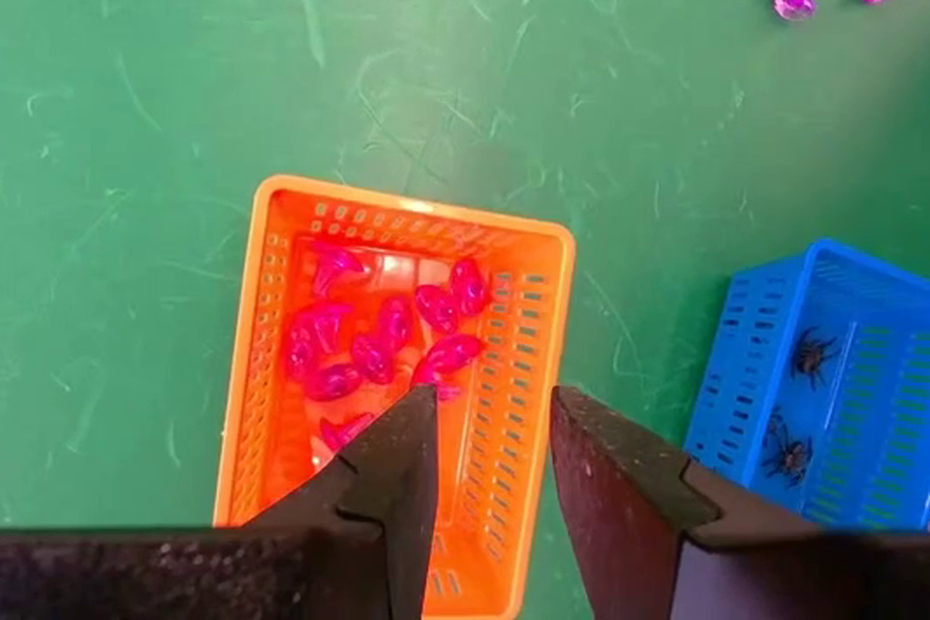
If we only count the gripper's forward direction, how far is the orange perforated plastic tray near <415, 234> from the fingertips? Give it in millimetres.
118 mm more.

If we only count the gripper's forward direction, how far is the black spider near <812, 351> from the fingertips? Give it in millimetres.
183 mm more.

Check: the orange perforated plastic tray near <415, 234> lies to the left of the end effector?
Yep

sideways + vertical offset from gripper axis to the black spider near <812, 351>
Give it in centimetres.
Move the gripper 18.8 cm right and 7.0 cm down.

